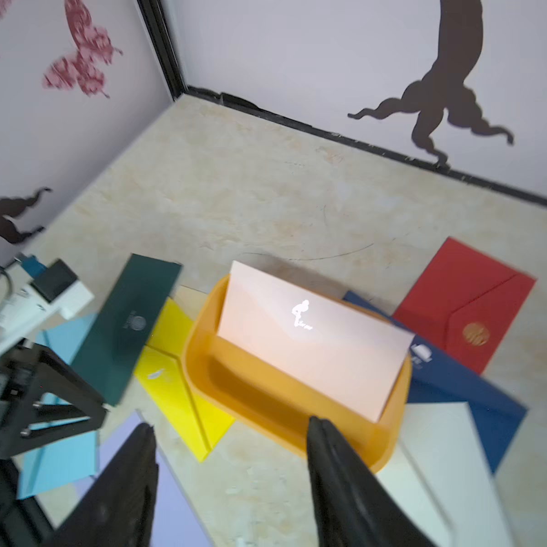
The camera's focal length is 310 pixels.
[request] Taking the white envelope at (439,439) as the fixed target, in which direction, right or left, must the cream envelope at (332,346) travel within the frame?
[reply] Right
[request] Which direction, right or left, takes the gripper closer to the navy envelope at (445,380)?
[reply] Right
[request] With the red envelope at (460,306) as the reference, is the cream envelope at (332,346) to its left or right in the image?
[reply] Left
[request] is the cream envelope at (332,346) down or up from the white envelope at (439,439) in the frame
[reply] Up
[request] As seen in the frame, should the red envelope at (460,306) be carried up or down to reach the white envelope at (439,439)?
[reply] Down
